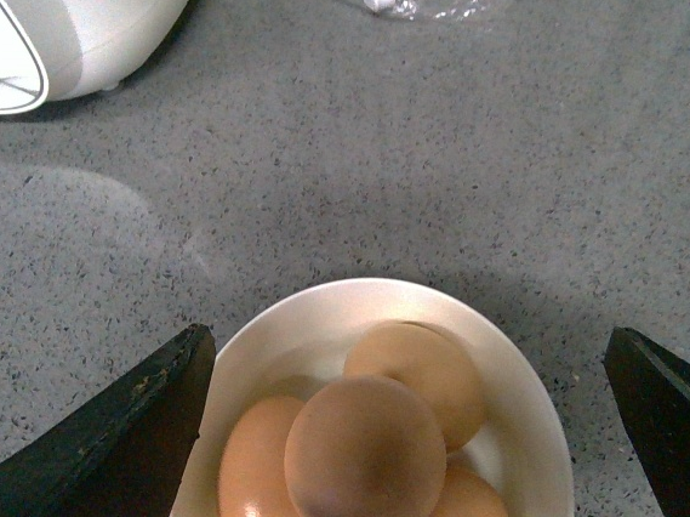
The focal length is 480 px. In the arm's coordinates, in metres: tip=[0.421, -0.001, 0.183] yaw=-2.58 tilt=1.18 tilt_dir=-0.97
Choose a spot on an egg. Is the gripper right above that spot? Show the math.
Egg: at (365, 444)
Spot straight below the gripper: (403, 383)
Offset right in the picture ≈ -0.009 m
Offset up in the picture ≈ -0.014 m
Picture right, in the arm's axes = (cos(yaw), sin(yaw)) = (cos(-2.58), sin(-2.58)) = (-0.846, -0.533)
Picture up, in the arm's axes = (-sin(yaw), cos(yaw)) = (0.533, -0.846)
Move = offset right × picture right + offset up × picture up = -0.009 × (-0.846, -0.533) + (-0.014) × (0.533, -0.846) = (0.000, 0.017) m
Goal = tip + move = (0.421, -0.001) + (0.000, 0.017) = (0.421, 0.016) m
Length of the move = √(0.000² + 0.017²) = 0.017 m
Lined up (within 0.02 m)? 0.017 < 0.02, so yes
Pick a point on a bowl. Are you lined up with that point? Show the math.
Bowl: at (292, 347)
Spot straight below the gripper: (403, 383)
Offset right in the picture ≈ -0.041 m
Offset up in the picture ≈ 0.031 m
Picture right, in the arm's axes = (cos(yaw), sin(yaw)) = (cos(-2.58), sin(-2.58)) = (-0.846, -0.533)
Picture up, in the arm's axes = (-sin(yaw), cos(yaw)) = (0.533, -0.846)
Move = offset right × picture right + offset up × picture up = -0.041 × (-0.846, -0.533) + 0.031 × (0.533, -0.846) = (0.051, -0.004) m
Goal = tip + move = (0.421, -0.001) + (0.051, -0.004) = (0.472, -0.005) m
Length of the move = √(0.051² + (-0.004)²) = 0.051 m
Lined up (within 0.02 m)? 0.051 ≥ 0.02, so no
